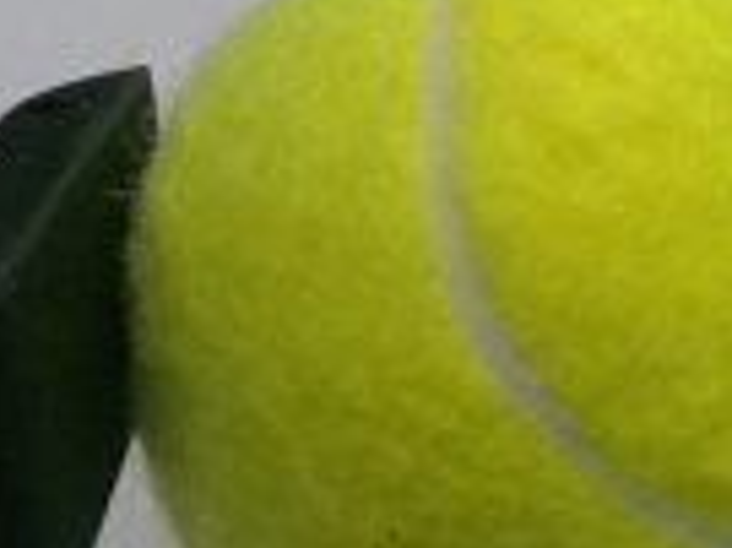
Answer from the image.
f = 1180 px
What is the distance between the camera and the spot at pixel (x=463, y=154)? Report lengths in cm. Round it.

8

whats closer to the camera the spot at pixel (x=208, y=2) or the spot at pixel (x=328, y=306)

spot at pixel (x=328, y=306)

Depth reading at the spot at pixel (x=78, y=225)? Report lengths in cm. Round it.

9

Along the viewing direction, how far away is the spot at pixel (x=425, y=51)? Report lengths in cm. Round it.

8

If I'm looking through this camera, how far away is the spot at pixel (x=420, y=225)? Report lengths in cm. Round it.

8

I'd like the distance from the camera to the spot at pixel (x=300, y=485). Report lengths in cm. Round it.

8

Report the point-to-point distance between the spot at pixel (x=208, y=2) and the spot at pixel (x=463, y=154). Report lengths in cm. Round it.

30

